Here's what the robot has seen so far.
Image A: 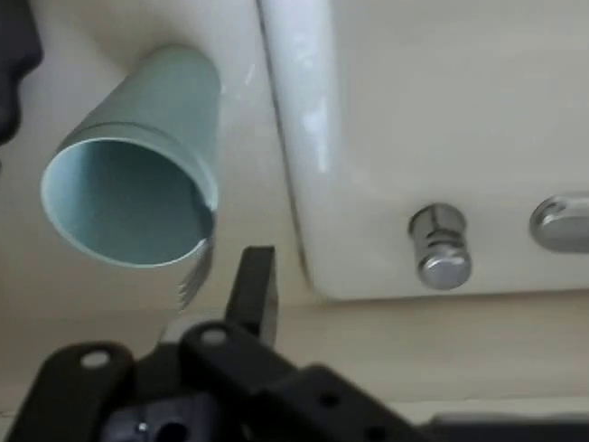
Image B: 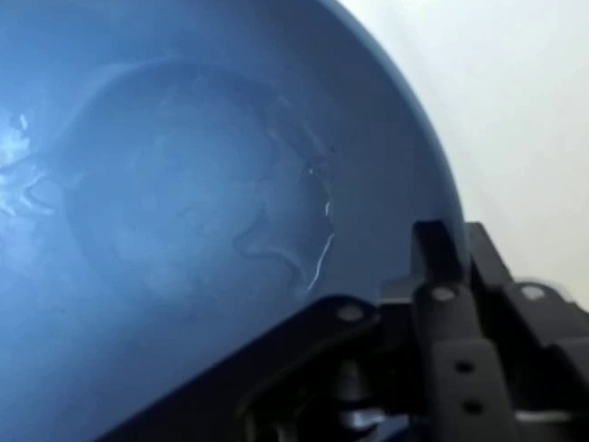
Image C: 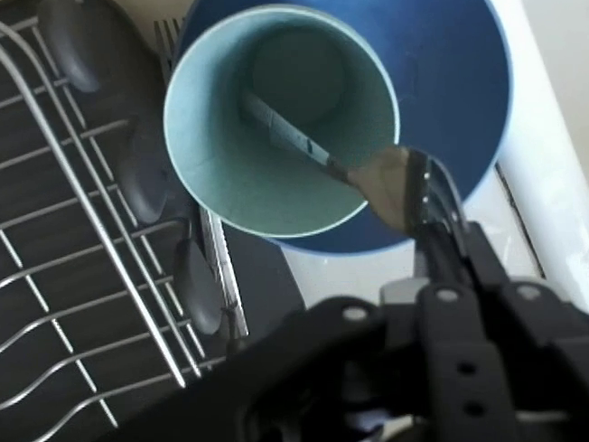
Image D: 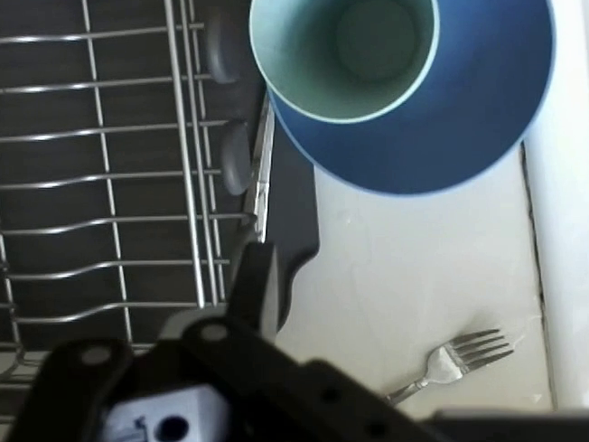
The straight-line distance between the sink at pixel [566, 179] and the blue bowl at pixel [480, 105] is 7.3 centimetres.
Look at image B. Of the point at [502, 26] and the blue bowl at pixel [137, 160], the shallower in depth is the blue bowl at pixel [137, 160].
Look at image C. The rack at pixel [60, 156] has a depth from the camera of 28.8 centimetres.
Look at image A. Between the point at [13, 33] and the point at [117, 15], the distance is 6.7 centimetres.
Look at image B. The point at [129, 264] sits 23.0 centimetres from the camera.
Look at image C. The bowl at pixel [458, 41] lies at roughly 33.8 centimetres from the camera.
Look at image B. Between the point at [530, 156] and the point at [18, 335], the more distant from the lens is the point at [530, 156].
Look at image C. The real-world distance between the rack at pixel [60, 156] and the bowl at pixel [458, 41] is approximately 20.3 centimetres.
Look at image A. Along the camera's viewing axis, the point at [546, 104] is 46.4 centimetres out.
